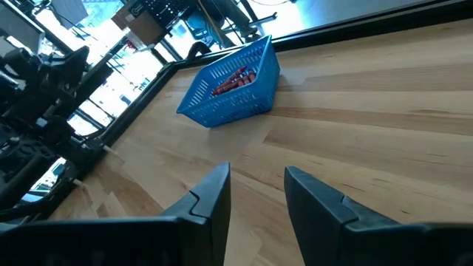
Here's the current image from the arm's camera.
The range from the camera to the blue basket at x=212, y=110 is 13.8 inches.
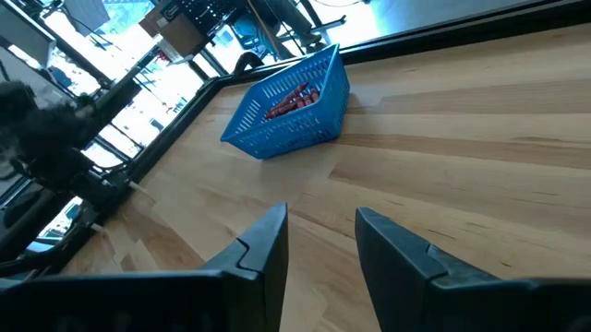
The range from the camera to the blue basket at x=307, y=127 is 12.6 inches.
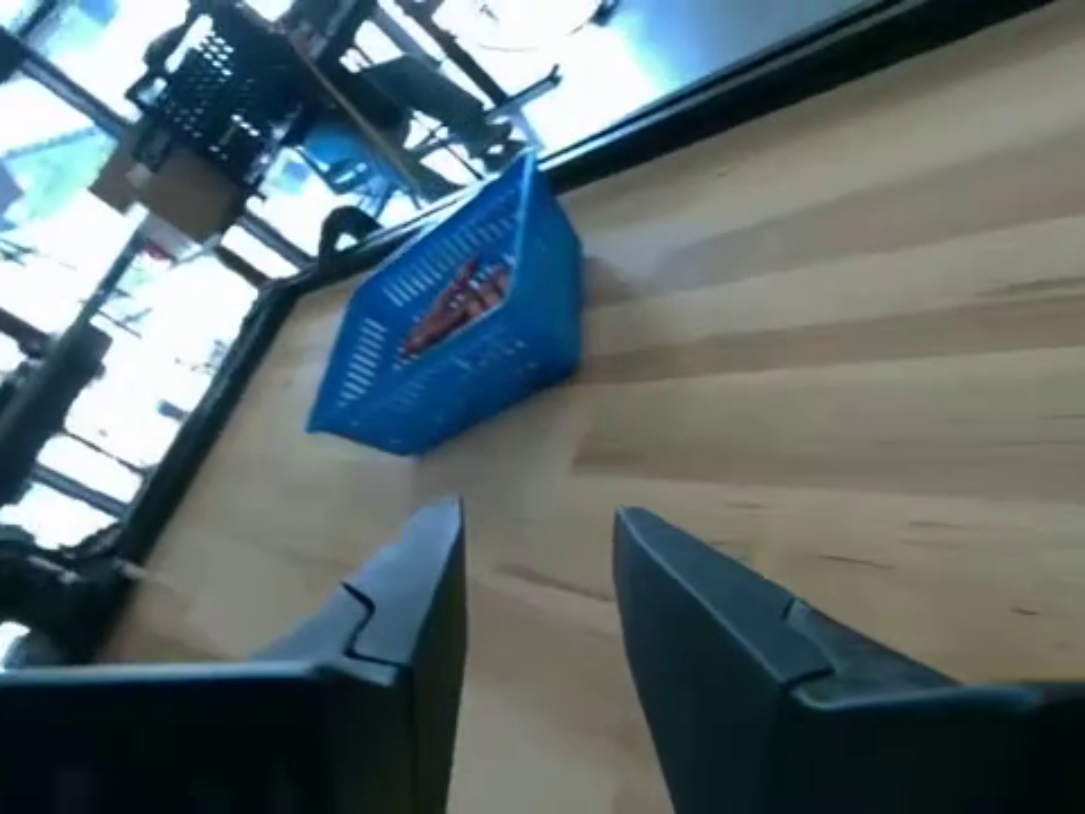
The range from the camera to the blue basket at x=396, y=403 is 14.0 inches.
